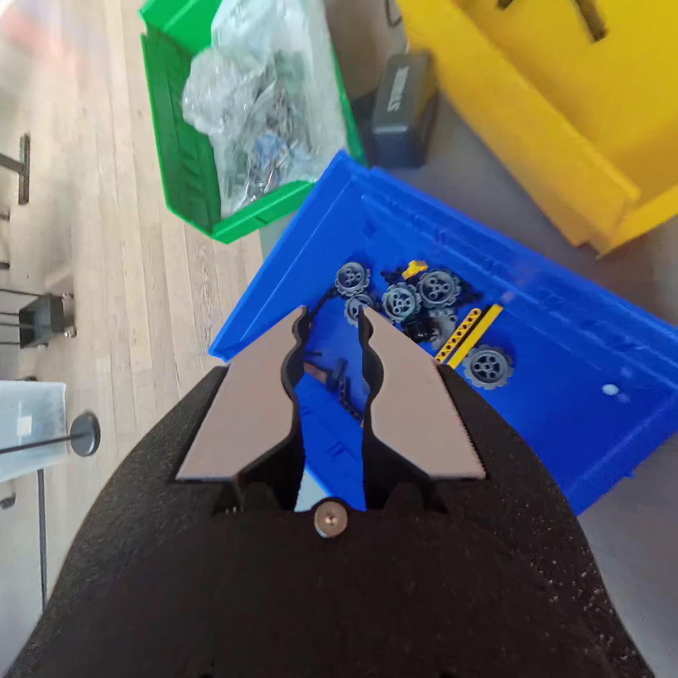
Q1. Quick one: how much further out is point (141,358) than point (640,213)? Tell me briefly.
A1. Relative to the camera, point (141,358) is deeper than point (640,213) by 1.3 meters.

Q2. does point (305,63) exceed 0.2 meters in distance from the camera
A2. yes

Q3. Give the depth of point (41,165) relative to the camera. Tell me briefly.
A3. Measured from the camera, point (41,165) is 2.1 meters away.

